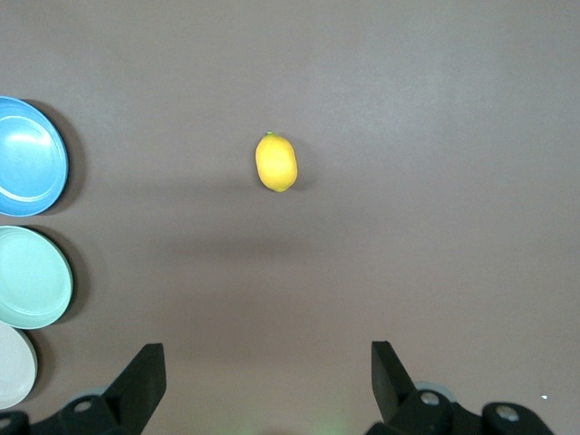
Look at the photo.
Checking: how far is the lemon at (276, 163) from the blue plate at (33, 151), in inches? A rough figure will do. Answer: 17 in
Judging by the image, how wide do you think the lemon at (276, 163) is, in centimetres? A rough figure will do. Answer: 6 cm
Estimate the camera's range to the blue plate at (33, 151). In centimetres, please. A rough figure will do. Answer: 58 cm
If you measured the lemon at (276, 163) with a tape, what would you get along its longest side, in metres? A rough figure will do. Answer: 0.09 m
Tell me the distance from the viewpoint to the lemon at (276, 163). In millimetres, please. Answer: 509 mm
